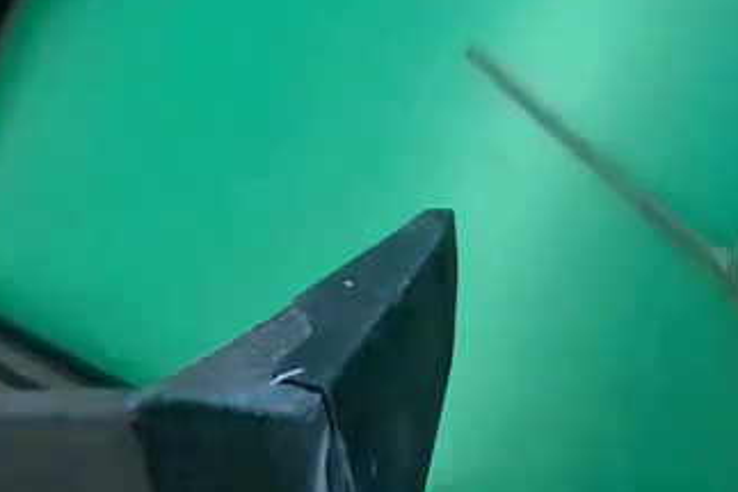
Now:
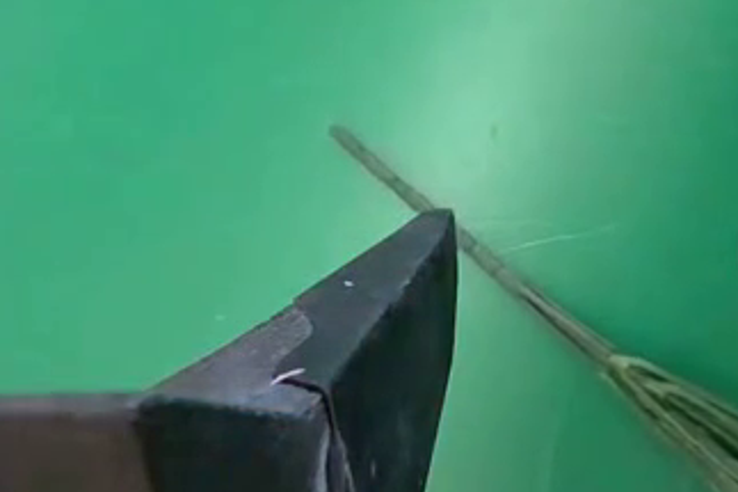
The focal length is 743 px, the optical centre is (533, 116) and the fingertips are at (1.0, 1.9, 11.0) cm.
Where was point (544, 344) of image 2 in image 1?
[654, 238]
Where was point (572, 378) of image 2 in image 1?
[678, 267]
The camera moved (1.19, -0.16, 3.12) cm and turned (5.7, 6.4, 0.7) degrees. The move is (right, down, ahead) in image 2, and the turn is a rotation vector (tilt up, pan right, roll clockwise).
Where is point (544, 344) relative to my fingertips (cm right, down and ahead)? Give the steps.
Match in image 1: (654, 238)
Lens distortion: small
Corrected for the turn = (654, 238) rotated by (-5.7, -6.4, -0.7) degrees = (574, 313)
Shift in y = 313 - 344 = -31 px
Pixels from centre = 313 - 116 = 197 px
Depth = (focal length * move down - pixels from centre * move ahead) / shift = (743 * (-0.16) - 197 * 3.12) / (-31) = (-118.88 - 614.64) / (-31) = -733.52 / (-31) = 23.7 cm
Right of the camera = (x - centre x) * depth / focal length = (544 - 533) * 23.7 / 743 = 0.4 cm
Down from the camera = (y - centre y) * depth / focal length = (344 - 116) * 23.7 / 743 = 7.3 cm
From the fingertips = (right, down, depth) - fingertips = (0.4, 7.3, 23.7) - (1.0, 1.9, 11.0) = (-0.6, 5.4, 12.7) cm
Between the fingers? no
